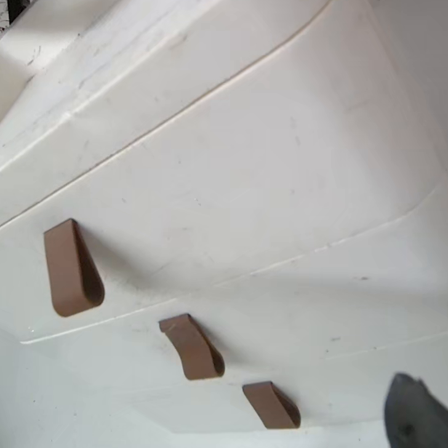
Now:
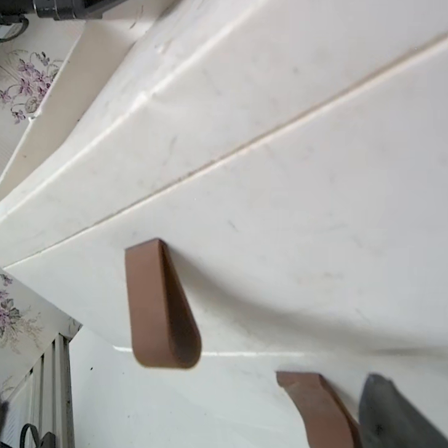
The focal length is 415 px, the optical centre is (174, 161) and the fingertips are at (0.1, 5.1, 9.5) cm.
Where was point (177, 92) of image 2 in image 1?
[90, 111]
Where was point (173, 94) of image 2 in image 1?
[87, 112]
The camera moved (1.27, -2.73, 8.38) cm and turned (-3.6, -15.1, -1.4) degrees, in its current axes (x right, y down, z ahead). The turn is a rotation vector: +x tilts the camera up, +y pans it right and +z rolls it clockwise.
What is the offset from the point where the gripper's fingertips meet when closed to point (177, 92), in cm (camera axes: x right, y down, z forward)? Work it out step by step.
Match in image 1: (90, 111)
Lens distortion: small, but non-square pixels can throw off triangulation
Depth by eye: about 8.1 cm
Right of the camera = (x - centre x) * depth / focal length = (177 - 174) * 8.1 / 415 = 0.1 cm
Down from the camera = (y - centre y) * depth / focal length = (92 - 161) * 8.1 / 415 = -1.3 cm
From the fingertips = (right, down, depth) - fingertips = (0.1, -1.3, 8.1) - (0.1, 5.1, 9.5) = (0.0, -6.4, -1.4) cm
Between the fingers? no
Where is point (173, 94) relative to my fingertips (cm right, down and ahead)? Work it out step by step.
Match in image 1: (87, 112)
Lens distortion: small, but non-square pixels can throw off triangulation
Depth by eye: about 8.1 cm
Right of the camera = (x - centre x) * depth / focal length = (173 - 174) * 8.1 / 415 = 0.0 cm
Down from the camera = (y - centre y) * depth / focal length = (94 - 161) * 8.1 / 415 = -1.3 cm
From the fingertips = (right, down, depth) - fingertips = (0.0, -1.3, 8.1) - (0.1, 5.1, 9.5) = (-0.1, -6.4, -1.4) cm
Between the fingers? no
